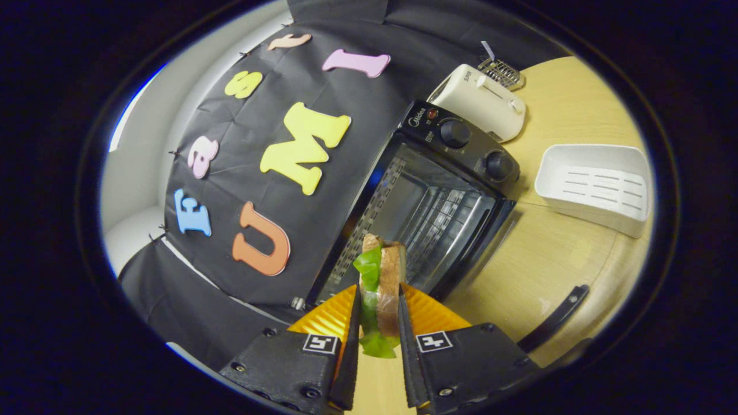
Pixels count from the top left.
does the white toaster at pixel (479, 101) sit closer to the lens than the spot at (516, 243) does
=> No
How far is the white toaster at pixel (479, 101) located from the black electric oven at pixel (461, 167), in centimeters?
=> ~16.4 cm
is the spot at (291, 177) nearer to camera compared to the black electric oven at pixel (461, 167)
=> No
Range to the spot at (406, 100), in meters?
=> ~0.578 m
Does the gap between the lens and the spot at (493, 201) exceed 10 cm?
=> Yes
